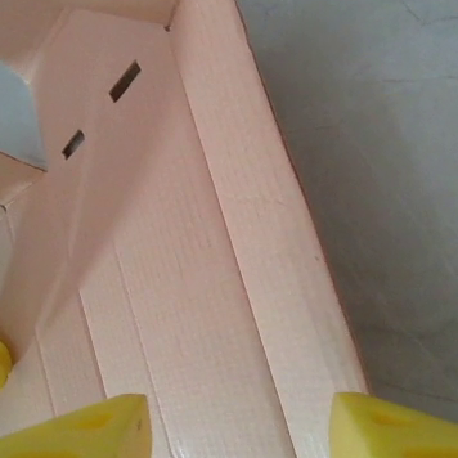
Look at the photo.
> Estimate the straight-line distance from the gripper tips to the paper box located at [152, 265].
Close to 3.3 inches.
